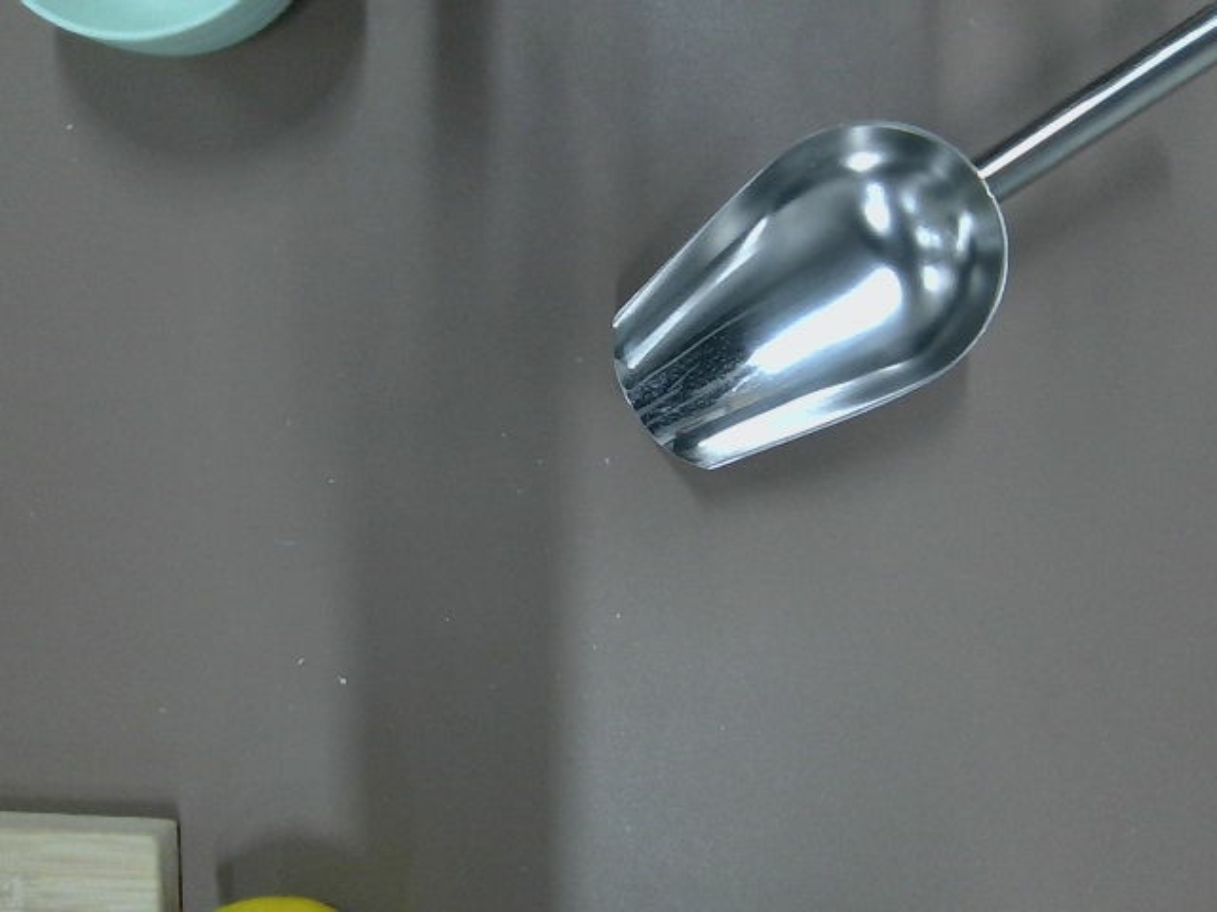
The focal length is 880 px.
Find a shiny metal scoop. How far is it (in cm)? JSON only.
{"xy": [818, 297], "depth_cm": 32.2}
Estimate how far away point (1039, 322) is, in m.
0.339
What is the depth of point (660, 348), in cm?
33.5
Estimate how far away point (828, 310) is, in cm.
32.2
